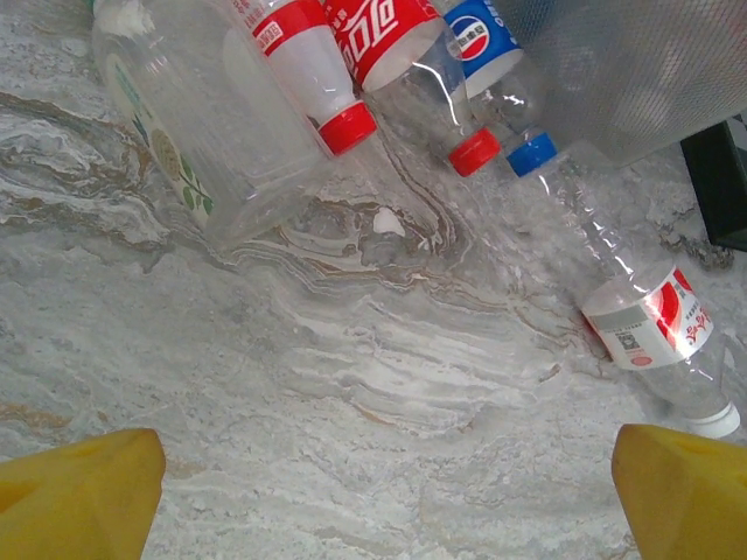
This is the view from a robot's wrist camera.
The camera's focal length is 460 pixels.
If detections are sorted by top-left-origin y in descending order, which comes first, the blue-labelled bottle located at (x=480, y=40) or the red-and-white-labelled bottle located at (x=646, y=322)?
the red-and-white-labelled bottle

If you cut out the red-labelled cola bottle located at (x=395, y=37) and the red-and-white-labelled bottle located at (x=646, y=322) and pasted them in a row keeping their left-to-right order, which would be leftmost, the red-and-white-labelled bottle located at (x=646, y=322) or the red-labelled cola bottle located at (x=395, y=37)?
the red-labelled cola bottle

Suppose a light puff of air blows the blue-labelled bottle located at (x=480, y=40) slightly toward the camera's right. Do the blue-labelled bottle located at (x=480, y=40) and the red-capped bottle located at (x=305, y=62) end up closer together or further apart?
further apart

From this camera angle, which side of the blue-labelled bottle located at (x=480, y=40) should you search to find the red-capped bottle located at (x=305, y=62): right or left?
left

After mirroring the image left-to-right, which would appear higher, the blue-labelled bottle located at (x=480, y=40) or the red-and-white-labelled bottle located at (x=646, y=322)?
the blue-labelled bottle

